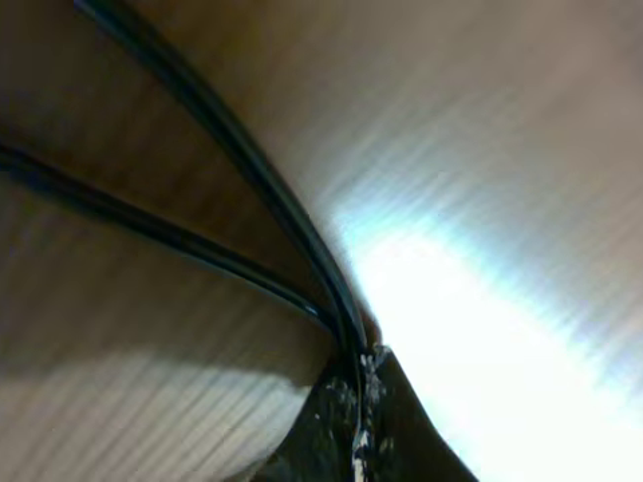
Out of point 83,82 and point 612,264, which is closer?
point 83,82

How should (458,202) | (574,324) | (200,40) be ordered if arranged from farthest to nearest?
(574,324)
(458,202)
(200,40)

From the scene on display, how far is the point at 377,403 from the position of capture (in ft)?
0.23

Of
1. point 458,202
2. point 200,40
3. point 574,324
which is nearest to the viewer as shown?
point 200,40

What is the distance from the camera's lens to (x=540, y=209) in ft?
0.29

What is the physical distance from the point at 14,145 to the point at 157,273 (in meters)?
0.03

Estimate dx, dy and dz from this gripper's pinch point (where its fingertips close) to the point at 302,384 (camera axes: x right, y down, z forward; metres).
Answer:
(-0.010, -0.002, 0.003)

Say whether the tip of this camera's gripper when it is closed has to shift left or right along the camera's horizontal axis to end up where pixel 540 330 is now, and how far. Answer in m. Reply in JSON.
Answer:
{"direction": "right", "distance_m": 0.048}

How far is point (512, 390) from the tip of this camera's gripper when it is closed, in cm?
4.9

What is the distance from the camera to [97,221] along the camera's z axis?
0.07 meters

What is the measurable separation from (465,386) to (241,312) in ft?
0.20

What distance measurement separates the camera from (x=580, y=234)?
93mm

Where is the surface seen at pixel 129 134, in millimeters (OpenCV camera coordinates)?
(-30, -17, 69)

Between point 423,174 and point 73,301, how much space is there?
6.5 cm

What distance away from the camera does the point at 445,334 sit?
0.10 metres

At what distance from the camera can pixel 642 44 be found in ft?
0.25

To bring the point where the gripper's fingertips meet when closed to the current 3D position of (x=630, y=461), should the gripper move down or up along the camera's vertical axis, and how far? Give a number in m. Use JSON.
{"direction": "down", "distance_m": 0.041}

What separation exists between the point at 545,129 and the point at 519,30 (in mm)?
19

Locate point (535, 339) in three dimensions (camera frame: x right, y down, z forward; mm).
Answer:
(53, 25, 105)

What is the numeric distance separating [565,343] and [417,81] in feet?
0.26

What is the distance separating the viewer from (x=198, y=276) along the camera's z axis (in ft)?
0.27

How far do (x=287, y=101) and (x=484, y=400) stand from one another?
0.299ft

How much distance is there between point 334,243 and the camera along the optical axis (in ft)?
0.27

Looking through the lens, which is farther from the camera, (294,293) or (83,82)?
(294,293)

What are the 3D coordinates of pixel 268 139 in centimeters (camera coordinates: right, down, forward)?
(-0.8, -1.7, 7.2)

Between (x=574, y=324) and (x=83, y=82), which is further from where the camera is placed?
(x=574, y=324)

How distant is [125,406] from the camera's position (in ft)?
0.29
